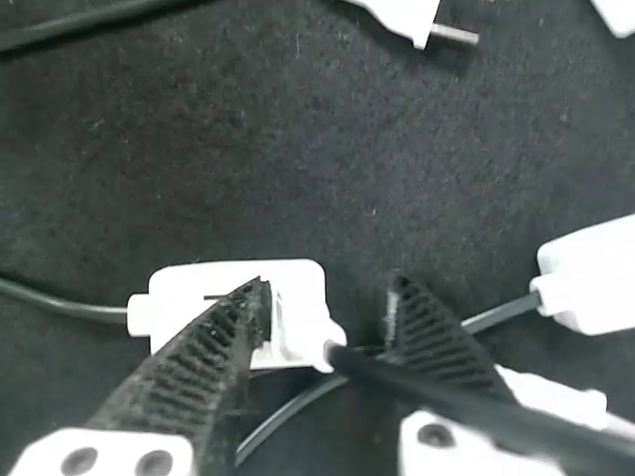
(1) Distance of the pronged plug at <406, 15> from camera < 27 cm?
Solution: Yes.
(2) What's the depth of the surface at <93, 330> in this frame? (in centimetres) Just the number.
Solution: 14.0
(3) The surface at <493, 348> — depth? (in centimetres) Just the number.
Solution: 15.0
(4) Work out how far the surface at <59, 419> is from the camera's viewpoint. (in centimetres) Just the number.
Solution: 14.0
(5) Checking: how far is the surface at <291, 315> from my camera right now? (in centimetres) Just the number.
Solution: 12.5
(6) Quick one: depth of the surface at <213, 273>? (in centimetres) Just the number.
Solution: 13.7
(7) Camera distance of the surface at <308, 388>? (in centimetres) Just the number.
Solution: 14.6
